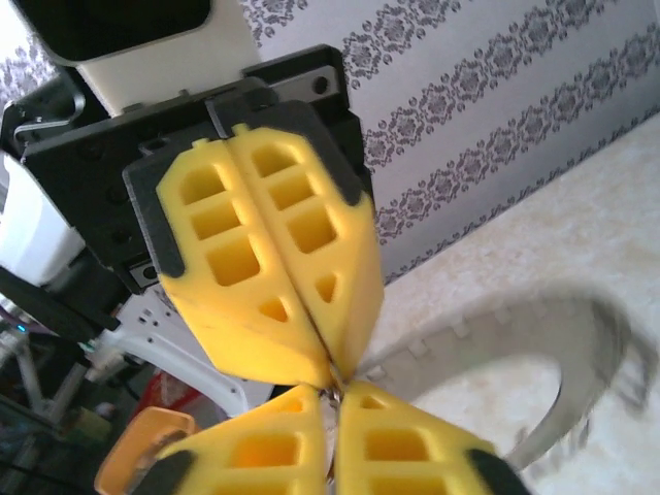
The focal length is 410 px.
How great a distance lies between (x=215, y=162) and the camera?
0.103 meters

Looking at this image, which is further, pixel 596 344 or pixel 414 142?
pixel 414 142

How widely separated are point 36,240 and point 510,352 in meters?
0.511

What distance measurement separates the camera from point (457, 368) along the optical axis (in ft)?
1.746

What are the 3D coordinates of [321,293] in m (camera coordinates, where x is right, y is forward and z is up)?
(-0.002, 0.090, -0.009)

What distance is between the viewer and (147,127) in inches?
4.61

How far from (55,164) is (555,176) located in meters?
0.807

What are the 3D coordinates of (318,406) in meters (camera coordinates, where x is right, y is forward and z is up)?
(-0.002, 0.079, -0.030)

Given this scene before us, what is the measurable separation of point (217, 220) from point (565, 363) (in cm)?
47.2

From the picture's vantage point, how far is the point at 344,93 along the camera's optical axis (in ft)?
0.490

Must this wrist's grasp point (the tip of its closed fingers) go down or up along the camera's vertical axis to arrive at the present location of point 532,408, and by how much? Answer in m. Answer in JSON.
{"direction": "down", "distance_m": 0.135}

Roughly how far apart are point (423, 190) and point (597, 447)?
1.546ft

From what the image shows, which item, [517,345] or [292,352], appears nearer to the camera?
[292,352]

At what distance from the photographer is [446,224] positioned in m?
0.774

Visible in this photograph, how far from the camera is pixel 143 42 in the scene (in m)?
0.114

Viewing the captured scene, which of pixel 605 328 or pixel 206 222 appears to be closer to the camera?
pixel 206 222

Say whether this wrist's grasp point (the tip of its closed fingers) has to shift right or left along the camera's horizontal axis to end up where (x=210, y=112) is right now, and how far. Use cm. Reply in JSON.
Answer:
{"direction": "left", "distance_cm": 3.5}

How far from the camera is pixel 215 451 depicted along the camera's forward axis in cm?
6.4

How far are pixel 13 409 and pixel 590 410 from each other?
138.75 inches

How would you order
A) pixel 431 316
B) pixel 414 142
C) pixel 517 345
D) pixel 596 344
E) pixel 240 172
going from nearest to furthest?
pixel 240 172 < pixel 596 344 < pixel 517 345 < pixel 431 316 < pixel 414 142

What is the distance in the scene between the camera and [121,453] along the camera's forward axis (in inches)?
31.58

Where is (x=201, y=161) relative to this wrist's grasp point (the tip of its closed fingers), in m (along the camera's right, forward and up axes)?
(-0.034, 0.011, 0.059)

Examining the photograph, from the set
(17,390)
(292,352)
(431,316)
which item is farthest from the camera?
(17,390)

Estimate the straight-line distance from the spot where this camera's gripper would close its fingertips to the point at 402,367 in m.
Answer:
0.527

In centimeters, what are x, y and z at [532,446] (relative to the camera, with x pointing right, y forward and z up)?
(20.8, 41.2, -19.9)

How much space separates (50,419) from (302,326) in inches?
144.89

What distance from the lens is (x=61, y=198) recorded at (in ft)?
0.386
